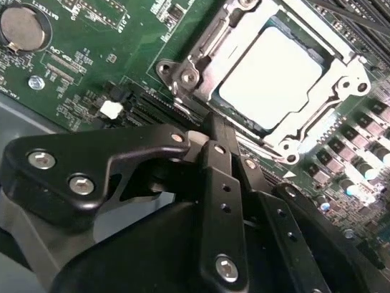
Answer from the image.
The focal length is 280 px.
Find the depth of the cpu at 273,74. A rough figure will do. Spell it out.
Six inches.
Next: the coin battery at 23,28 or the point at 9,161, which is closer to the camera?
The point at 9,161.
Checking: how far is the green motherboard at 110,39 from my camera right now? A rough figure will do. Spell it out.
Six inches.
Say the depth of the metal-framed socket at 182,74. A rough figure will do. Spell it out.
Six inches.
Distance of the point at 226,184 from the lens? A rough figure will do. Spell it out.
Four inches.
Identify the one closer to the camera: the point at 15,56 or the point at 253,184.
The point at 253,184.
Find the depth of the point at 117,161. A rough figure will do. Spell it out.
Three inches.
